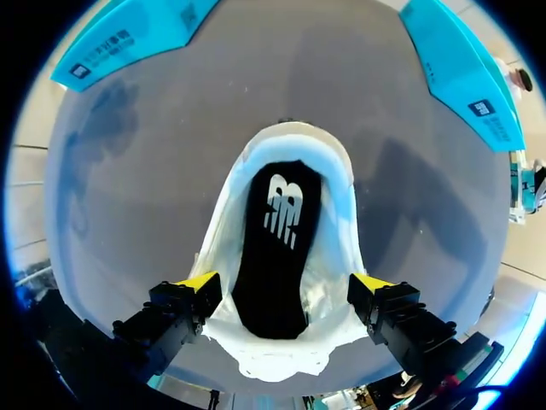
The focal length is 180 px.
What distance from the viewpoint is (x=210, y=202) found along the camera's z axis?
0.594 feet

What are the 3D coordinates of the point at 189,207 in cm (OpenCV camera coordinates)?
(-10.6, -0.3, 18.0)

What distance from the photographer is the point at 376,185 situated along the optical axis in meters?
0.19

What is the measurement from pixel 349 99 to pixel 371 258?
0.20m

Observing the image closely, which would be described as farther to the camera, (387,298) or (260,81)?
(260,81)

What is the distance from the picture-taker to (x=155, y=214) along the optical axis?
0.18m

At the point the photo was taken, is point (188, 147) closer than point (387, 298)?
No

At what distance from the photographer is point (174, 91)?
0.16 m

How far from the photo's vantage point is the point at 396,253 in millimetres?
206

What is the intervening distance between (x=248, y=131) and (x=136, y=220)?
182 mm

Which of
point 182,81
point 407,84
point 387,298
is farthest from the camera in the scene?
point 407,84

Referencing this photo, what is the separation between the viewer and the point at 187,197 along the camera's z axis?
0.18 meters

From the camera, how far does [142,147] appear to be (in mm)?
166

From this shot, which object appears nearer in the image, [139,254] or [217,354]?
[139,254]

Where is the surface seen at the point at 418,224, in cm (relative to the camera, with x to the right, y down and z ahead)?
(19.0, 2.0, 20.5)

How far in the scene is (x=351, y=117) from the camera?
0.18 metres

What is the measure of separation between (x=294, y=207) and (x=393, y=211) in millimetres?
142

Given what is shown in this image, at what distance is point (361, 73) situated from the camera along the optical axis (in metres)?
0.18

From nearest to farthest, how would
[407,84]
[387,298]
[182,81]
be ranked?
1. [387,298]
2. [182,81]
3. [407,84]

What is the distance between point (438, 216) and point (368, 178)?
6.08 inches

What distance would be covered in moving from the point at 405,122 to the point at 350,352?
372 millimetres

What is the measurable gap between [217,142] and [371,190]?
7.21 inches

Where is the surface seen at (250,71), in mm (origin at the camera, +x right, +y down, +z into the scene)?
(-42, -168, 168)
